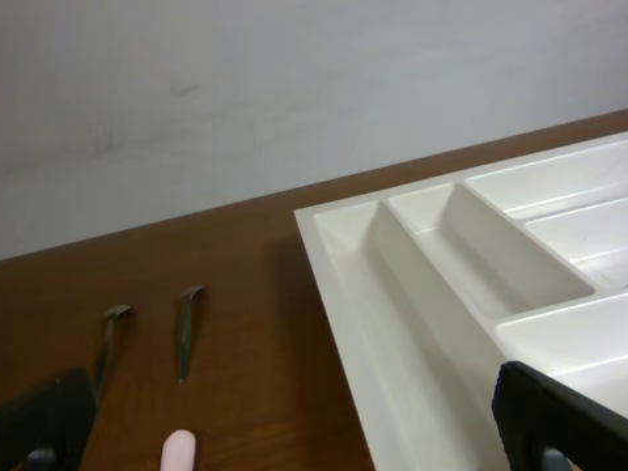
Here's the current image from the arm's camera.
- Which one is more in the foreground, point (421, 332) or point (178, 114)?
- point (421, 332)
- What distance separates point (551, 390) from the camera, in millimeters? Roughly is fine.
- approximately 78 mm
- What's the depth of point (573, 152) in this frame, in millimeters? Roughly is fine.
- approximately 459 mm
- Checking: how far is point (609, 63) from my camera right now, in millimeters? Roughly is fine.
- approximately 648 mm
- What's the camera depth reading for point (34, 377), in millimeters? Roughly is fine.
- approximately 363 mm
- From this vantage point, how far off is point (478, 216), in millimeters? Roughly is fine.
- approximately 416 mm
